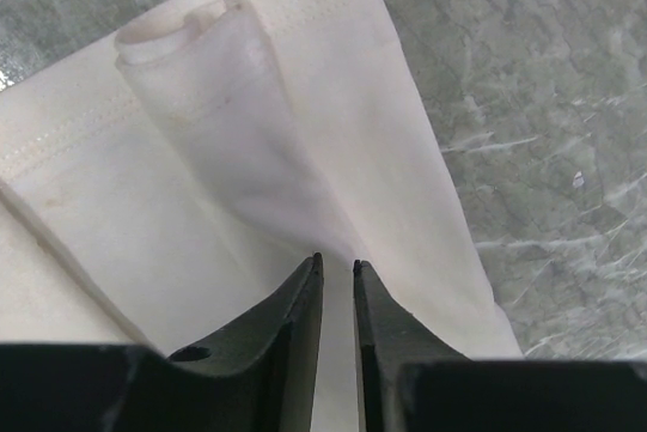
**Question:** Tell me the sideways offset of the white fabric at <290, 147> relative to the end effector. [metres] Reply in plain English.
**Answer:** That's 0.016 metres left.

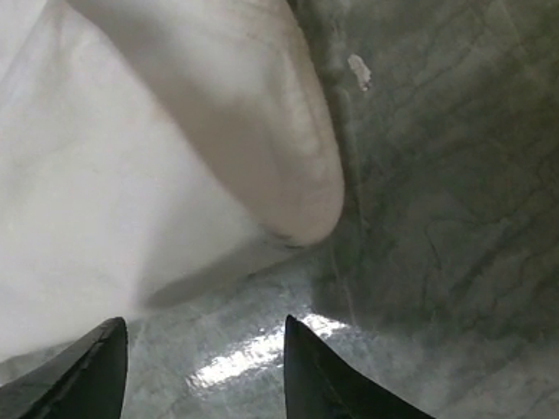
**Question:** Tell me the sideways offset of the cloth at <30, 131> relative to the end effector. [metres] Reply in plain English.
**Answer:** That's 0.048 metres left.

